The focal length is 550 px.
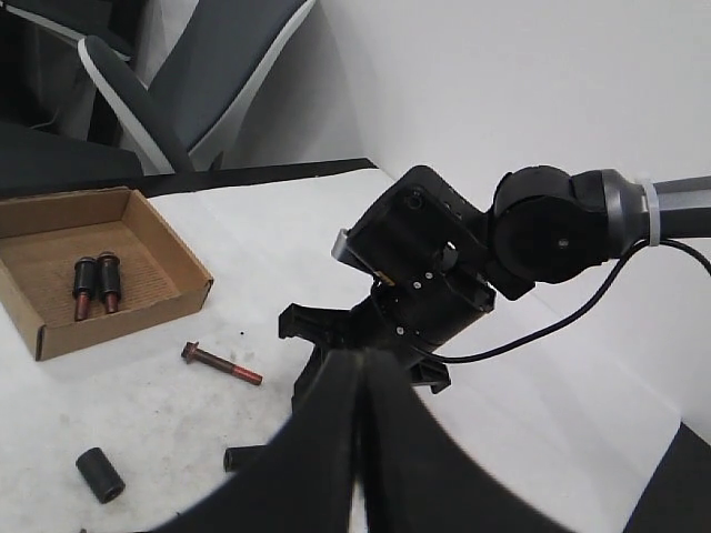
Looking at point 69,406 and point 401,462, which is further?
point 69,406

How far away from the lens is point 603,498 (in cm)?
55.3

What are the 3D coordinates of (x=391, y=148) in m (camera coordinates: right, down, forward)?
(0.061, -0.165, 0.952)

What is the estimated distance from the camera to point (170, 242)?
0.552m

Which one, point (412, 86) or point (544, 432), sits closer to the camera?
point (544, 432)

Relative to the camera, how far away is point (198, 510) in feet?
0.202

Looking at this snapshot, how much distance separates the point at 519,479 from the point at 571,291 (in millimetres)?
342

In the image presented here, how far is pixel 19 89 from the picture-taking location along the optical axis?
175.2 centimetres

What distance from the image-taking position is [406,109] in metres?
0.910

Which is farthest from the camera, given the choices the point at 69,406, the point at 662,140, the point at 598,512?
the point at 662,140

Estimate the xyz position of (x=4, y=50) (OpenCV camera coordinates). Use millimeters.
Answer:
(-1062, -582, 1671)

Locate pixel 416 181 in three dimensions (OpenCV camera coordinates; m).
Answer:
(0.038, -0.039, 0.350)

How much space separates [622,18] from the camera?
65.4 centimetres

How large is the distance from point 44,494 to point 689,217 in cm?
43.6

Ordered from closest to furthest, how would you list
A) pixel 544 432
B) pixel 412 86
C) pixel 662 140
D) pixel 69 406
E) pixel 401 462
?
pixel 401 462, pixel 69 406, pixel 544 432, pixel 662 140, pixel 412 86

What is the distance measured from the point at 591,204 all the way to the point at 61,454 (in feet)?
1.267

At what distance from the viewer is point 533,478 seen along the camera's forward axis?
538mm

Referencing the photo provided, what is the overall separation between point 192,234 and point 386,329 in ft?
1.072

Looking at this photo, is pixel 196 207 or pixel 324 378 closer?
pixel 324 378

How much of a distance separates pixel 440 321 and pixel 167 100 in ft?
2.782

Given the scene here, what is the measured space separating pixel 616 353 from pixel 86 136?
4.986ft

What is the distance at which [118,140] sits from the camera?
1.561m

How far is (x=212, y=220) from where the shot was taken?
0.666 meters
